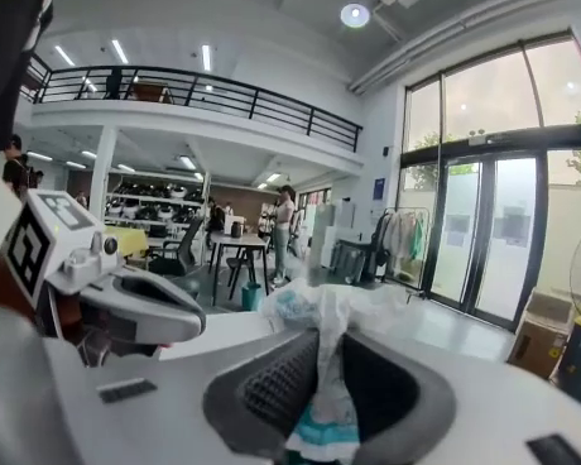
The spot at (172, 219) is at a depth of 356.7 centimetres.
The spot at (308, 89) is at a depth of 399.8 centimetres.
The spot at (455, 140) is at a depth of 226.1 centimetres.
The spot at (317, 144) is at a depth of 390.4 centimetres.
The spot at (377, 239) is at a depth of 331.8 centimetres.
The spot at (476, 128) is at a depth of 192.2 centimetres.
